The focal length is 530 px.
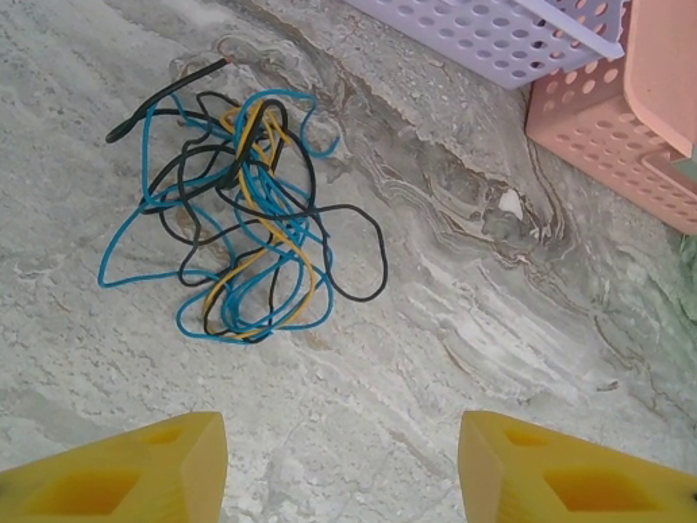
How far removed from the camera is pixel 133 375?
0.760ft

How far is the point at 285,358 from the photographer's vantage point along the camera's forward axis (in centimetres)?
26.6

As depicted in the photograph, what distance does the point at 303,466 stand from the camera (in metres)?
0.264

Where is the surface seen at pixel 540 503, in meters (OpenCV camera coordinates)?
(0.023, 0.028, 0.063)

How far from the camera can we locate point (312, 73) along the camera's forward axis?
29.1 centimetres

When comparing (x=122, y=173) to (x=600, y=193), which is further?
(x=600, y=193)

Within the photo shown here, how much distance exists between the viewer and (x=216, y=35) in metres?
0.267

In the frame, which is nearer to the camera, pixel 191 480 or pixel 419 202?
pixel 191 480

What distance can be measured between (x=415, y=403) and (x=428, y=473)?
0.039 metres

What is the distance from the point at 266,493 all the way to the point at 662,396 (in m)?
0.315

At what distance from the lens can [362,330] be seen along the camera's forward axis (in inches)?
11.38

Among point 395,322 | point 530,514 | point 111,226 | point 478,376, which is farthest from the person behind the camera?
point 478,376

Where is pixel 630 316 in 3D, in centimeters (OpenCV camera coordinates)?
(20.9, 4.1, 39.8)

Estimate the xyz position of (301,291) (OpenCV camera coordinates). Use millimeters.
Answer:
(-24, 15, 274)

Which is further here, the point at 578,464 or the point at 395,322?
the point at 395,322

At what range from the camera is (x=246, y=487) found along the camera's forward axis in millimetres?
250

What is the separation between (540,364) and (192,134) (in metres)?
0.257

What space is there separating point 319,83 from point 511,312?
18.5 centimetres

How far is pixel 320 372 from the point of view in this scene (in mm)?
275

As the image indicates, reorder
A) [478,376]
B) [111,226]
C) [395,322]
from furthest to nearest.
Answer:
[478,376] > [395,322] > [111,226]

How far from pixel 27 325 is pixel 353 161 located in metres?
0.179

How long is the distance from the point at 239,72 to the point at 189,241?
0.093 metres

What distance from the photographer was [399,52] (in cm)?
32.2
